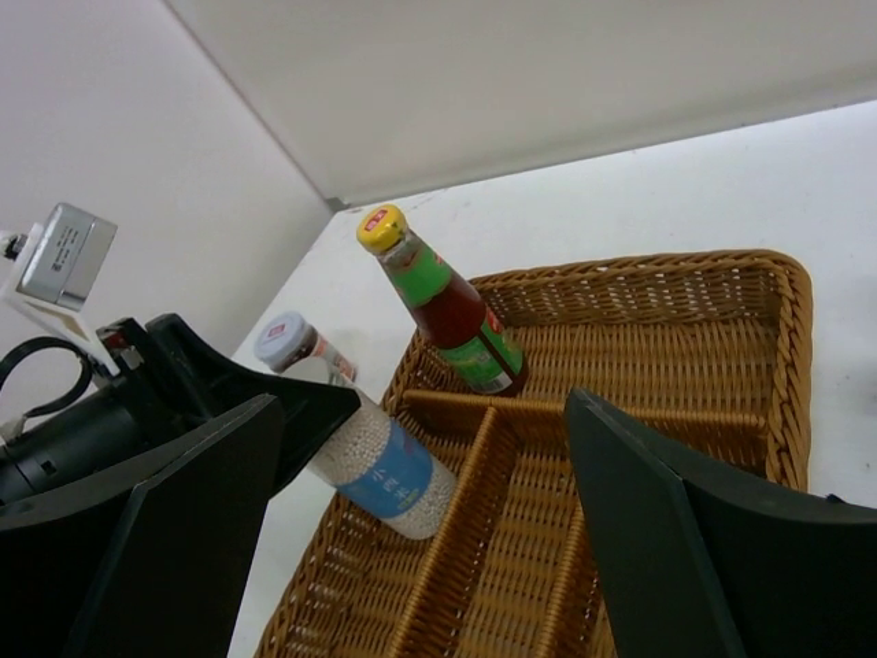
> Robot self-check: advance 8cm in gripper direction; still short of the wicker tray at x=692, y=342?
Yes.
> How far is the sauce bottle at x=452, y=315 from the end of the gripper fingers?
232mm.
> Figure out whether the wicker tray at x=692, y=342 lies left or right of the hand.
Right.
